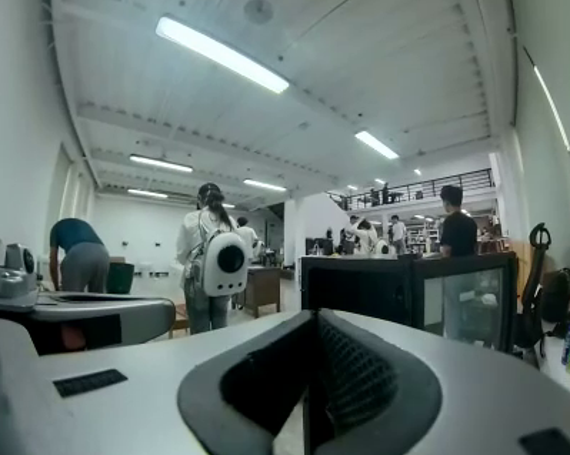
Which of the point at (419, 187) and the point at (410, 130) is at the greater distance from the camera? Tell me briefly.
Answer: Probably the point at (419, 187).
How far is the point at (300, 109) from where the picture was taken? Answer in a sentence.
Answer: The point at (300, 109) sits about 274 centimeters away.
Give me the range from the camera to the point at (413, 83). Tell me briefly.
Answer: 196 centimeters or so.
